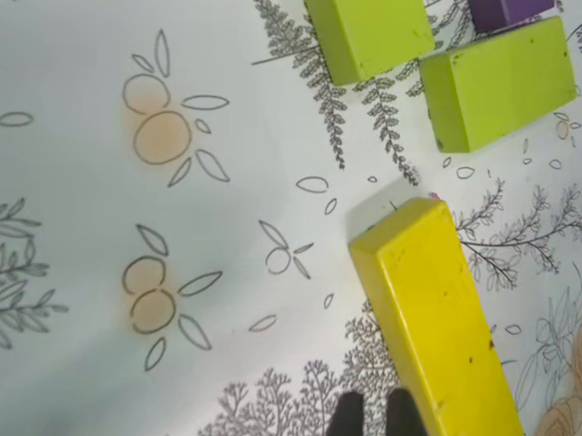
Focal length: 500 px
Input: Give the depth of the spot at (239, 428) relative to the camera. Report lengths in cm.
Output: About 13.7 centimetres.
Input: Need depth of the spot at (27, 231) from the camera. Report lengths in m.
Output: About 0.111 metres.
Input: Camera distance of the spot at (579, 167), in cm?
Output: About 19.4 centimetres.
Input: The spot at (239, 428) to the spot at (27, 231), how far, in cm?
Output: About 6.6 centimetres.
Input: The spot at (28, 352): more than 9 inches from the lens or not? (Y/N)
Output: N.
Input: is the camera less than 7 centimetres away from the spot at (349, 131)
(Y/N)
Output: N.
